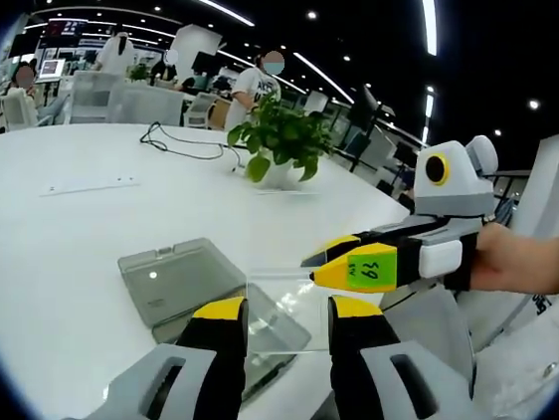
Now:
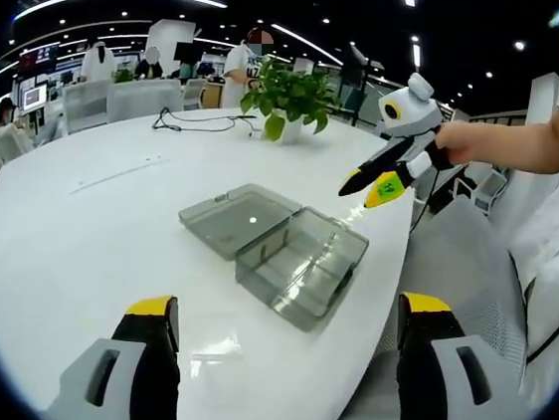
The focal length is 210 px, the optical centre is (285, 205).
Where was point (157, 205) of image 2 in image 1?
[109, 238]
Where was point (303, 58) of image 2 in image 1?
[319, 92]
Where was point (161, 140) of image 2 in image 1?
[143, 158]
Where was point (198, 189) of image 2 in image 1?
[153, 229]
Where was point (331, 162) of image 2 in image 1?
[311, 216]
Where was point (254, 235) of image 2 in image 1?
[184, 306]
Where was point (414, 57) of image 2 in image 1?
[426, 107]
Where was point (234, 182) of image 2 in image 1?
[193, 228]
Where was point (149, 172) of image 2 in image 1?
[115, 196]
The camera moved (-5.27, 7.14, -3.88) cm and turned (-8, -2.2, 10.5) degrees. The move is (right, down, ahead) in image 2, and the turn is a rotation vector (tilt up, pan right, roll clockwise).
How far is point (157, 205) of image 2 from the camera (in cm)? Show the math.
In image 1: (109, 238)
Lens distortion: too large to triangulate
Depth ≈ 31.8 cm
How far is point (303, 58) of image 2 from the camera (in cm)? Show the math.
In image 1: (319, 92)
Lens distortion: too large to triangulate
Depth ≈ 466.2 cm
